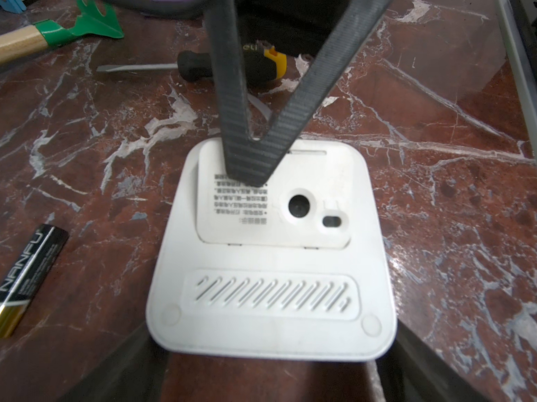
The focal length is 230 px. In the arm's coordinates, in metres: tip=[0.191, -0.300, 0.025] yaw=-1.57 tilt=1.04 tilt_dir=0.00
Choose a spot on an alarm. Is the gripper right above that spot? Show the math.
Alarm: pixel (270, 267)
Spot straight below the gripper: (271, 324)
Offset right in the image ≈ 0.000 m
Offset up in the image ≈ 0.014 m
Image right, in the arm's axes = (cos(yaw), sin(yaw)) = (cos(-1.57), sin(-1.57)) = (0.001, -1.000)
Image up, in the arm's axes = (-sin(yaw), cos(yaw)) = (1.000, 0.001)
Move = offset right × image right + offset up × image up = 0.000 × (0.001, -1.000) + 0.014 × (1.000, 0.001) = (0.014, 0.000) m
Target = tip + move = (0.191, -0.300) + (0.014, 0.000) = (0.205, -0.300) m
Length of the move = √(0.014² + 0.000²) = 0.014 m
Lined up (within 0.02 m)? 0.014 < 0.02, so yes
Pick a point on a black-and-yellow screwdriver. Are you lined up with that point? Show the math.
Black-and-yellow screwdriver: pixel (259, 67)
Spot straight below the gripper: (271, 324)
Offset right in the image ≈ -0.008 m
Offset up in the image ≈ 0.166 m
Image right, in the arm's axes = (cos(yaw), sin(yaw)) = (cos(-1.57), sin(-1.57)) = (0.001, -1.000)
Image up, in the arm's axes = (-sin(yaw), cos(yaw)) = (1.000, 0.001)
Move = offset right × image right + offset up × image up = -0.008 × (0.001, -1.000) + 0.166 × (1.000, 0.001) = (0.166, 0.008) m
Target = tip + move = (0.191, -0.300) + (0.166, 0.008) = (0.357, -0.292) m
Length of the move = √(0.166² + 0.008²) = 0.166 m
Lined up (within 0.02 m)? 0.166 ≥ 0.02, so no
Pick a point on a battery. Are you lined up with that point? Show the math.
Battery: pixel (20, 284)
Spot straight below the gripper: (271, 324)
Offset right in the image ≈ -0.117 m
Offset up in the image ≈ 0.016 m
Image right, in the arm's axes = (cos(yaw), sin(yaw)) = (cos(-1.57), sin(-1.57)) = (0.001, -1.000)
Image up, in the arm's axes = (-sin(yaw), cos(yaw)) = (1.000, 0.001)
Move = offset right × image right + offset up × image up = -0.117 × (0.001, -1.000) + 0.016 × (1.000, 0.001) = (0.016, 0.117) m
Target = tip + move = (0.191, -0.300) + (0.016, 0.117) = (0.207, -0.183) m
Length of the move = √(0.016² + 0.117²) = 0.118 m
Lined up (within 0.02 m)? 0.118 ≥ 0.02, so no
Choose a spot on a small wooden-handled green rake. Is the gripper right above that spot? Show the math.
Small wooden-handled green rake: pixel (11, 45)
Spot straight below the gripper: (271, 324)
Offset right in the image ≈ -0.218 m
Offset up in the image ≈ 0.196 m
Image right, in the arm's axes = (cos(yaw), sin(yaw)) = (cos(-1.57), sin(-1.57)) = (0.001, -1.000)
Image up, in the arm's axes = (-sin(yaw), cos(yaw)) = (1.000, 0.001)
Move = offset right × image right + offset up × image up = -0.218 × (0.001, -1.000) + 0.196 × (1.000, 0.001) = (0.196, 0.218) m
Target = tip + move = (0.191, -0.300) + (0.196, 0.218) = (0.387, -0.082) m
Length of the move = √(0.196² + 0.218²) = 0.293 m
Lined up (within 0.02 m)? 0.293 ≥ 0.02, so no
